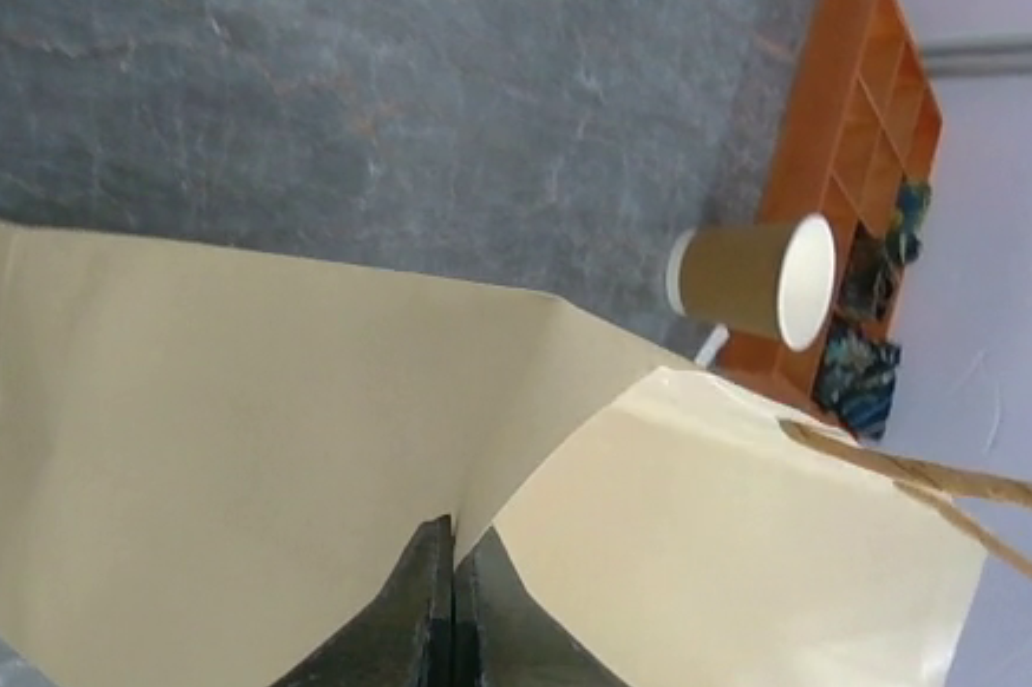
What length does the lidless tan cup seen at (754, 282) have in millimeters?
116 mm.
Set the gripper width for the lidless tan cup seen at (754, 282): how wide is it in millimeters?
73 mm.
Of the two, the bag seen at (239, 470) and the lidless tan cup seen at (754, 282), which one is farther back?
The lidless tan cup.
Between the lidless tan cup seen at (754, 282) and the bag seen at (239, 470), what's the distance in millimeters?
493 mm.
